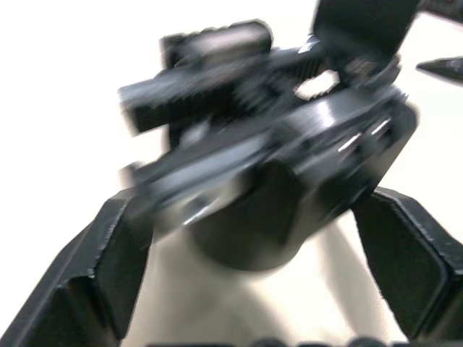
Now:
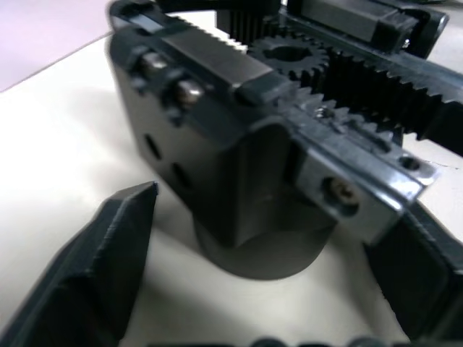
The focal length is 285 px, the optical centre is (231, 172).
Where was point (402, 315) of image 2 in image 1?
on the gripper
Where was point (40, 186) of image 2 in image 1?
out of view
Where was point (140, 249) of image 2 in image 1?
on the gripper
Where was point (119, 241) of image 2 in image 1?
on the gripper
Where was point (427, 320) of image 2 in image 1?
on the gripper
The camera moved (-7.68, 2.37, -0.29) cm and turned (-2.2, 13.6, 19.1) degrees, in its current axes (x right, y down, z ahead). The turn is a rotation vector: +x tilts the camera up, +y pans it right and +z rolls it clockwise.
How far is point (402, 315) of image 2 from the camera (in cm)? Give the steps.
Same point in image 1: it moves with the camera, so can't triangulate
Depth by eye: about 7.0 cm
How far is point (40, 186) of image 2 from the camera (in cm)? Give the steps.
Same point in image 1: out of view, so can't triangulate
Depth by eye: about 10.5 cm
